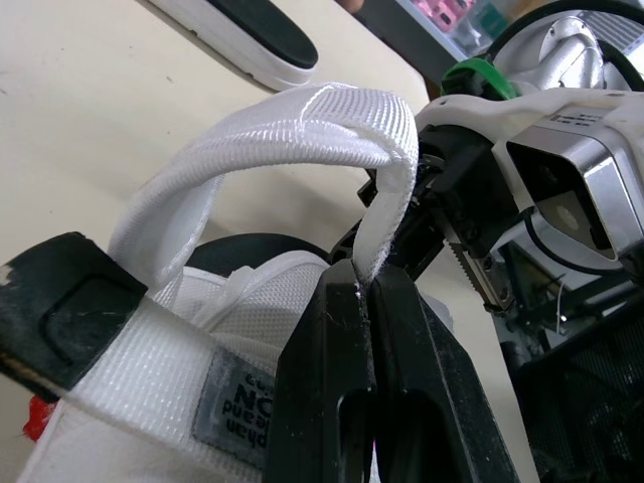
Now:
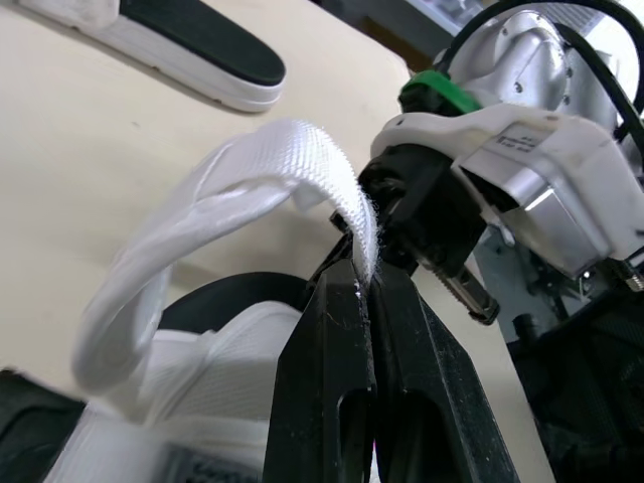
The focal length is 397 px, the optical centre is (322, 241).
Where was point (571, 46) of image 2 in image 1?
[608, 60]
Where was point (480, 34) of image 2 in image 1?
[526, 33]
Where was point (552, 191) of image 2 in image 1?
[612, 161]
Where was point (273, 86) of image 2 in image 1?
[305, 69]
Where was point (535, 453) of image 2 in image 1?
[525, 463]
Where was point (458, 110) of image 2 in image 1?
[502, 97]
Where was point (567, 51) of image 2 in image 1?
[605, 64]
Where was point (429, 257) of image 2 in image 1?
[461, 233]
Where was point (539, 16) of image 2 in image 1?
[584, 25]
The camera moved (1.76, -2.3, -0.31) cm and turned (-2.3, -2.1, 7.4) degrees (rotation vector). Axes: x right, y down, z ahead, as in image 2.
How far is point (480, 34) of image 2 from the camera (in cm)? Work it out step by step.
Match in image 1: (526, 33)
Lens distortion: small
Corrected for the turn = (526, 33) rotated by (2.3, 2.1, -7.4) degrees = (519, -19)
Shift in y = -19 − 34 = -53 px
Pixels from centre = -19 − 241 = -260 px
Depth = (focal length × move down − pixels from centre × move ahead) ÷ shift = (397 × (-2.3) − (-260) × (-0.31)) ÷ (-53) = (-913.1 − 80.6) ÷ (-53) = -993.7 ÷ (-53) = 18.7 cm
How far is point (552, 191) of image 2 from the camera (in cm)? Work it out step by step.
Match in image 1: (612, 161)
Lens distortion: small
Corrected for the turn = (612, 161) rotated by (2.3, 2.1, -7.4) degrees = (624, 103)
Shift in y = 103 − 191 = -88 px
Pixels from centre = 103 − 241 = -138 px
Depth = (focal length × move down − pixels from centre × move ahead) ÷ shift = (397 × (-2.3) − (-138) × (-0.31)) ÷ (-88) = (-913.1 − 42.78) ÷ (-88) = -955.88 ÷ (-88) = 10.9 cm
